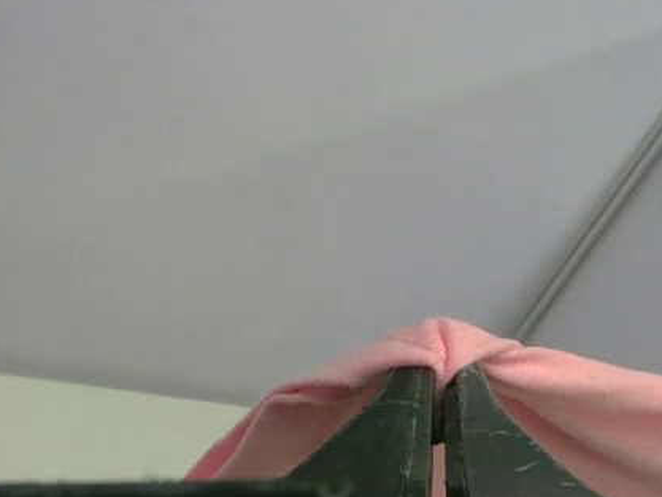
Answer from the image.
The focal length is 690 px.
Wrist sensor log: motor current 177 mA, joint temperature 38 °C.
Prompt: Roughly how far is the surface at (165, 116) from the surface at (608, 307) in the actual scene in centimetres? Roughly is fine. Tell me briefly.
Response: Around 74 centimeters.

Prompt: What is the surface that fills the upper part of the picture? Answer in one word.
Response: Ceiling

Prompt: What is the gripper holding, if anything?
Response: A pink cloth

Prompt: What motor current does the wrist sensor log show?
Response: The motor current is 177 mA.

Prompt: Camera-to-surface at (278, 299) range in centimetres? Roughly is fine. Answer in a sentence.
Response: It's roughly 100 centimeters from the lens.

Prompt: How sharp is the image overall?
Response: Somewhat soft and grainy

Prompt: The pinched cloth near (438, 343) is how far from the surface at (278, 146) in centimetres? Roughly is fine. Tell me briefly.
Response: Best guess: 76 centimeters.

